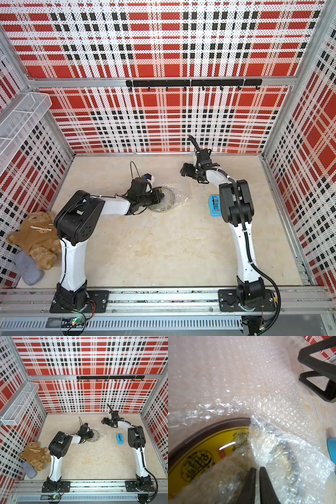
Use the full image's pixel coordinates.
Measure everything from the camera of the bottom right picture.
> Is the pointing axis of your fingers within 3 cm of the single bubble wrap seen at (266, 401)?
no
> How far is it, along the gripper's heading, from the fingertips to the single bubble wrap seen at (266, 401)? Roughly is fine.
approx. 0.07 m
